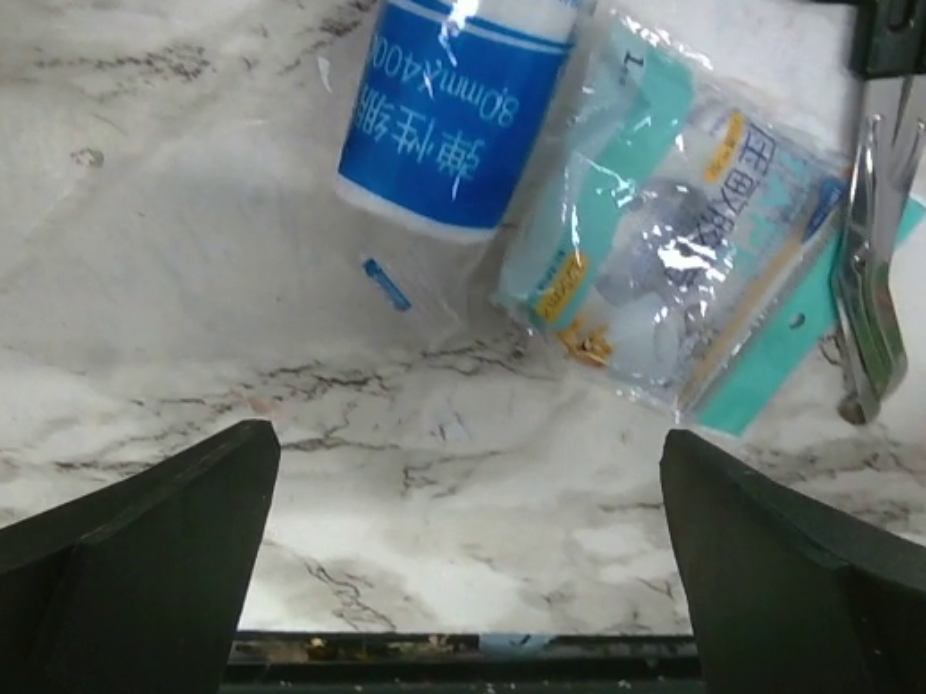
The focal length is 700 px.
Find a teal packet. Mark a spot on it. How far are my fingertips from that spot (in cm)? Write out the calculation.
Where the fingertips would meet: pixel (461, 449), depth ≈ 14.9 cm
Teal packet: pixel (674, 254), depth ≈ 15.5 cm
Forward = object depth - fingertip depth = 15.5 - 14.9 = 0.6 cm
Right of the fingertips ≈ 4.7 cm
Down from the fingertips ≈ -4.2 cm
Total distance = √(forward² + right² + down²) = √(0.6² + 4.7² + (-4.2)²) = 6.3 cm
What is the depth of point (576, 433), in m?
0.196
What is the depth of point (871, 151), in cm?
15.8
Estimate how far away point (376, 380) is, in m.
0.178
